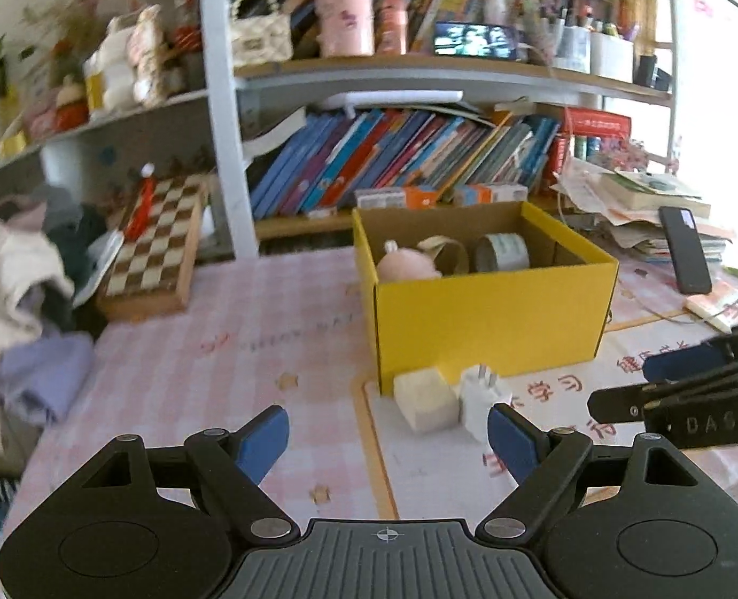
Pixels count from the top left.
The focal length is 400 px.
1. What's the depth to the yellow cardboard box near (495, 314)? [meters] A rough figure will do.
0.33
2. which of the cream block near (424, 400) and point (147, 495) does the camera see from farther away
cream block near (424, 400)
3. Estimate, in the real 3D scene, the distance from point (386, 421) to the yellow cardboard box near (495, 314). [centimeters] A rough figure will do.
13
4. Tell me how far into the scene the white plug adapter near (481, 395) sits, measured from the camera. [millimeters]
291
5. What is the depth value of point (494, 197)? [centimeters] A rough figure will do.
72
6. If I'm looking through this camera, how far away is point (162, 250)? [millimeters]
542
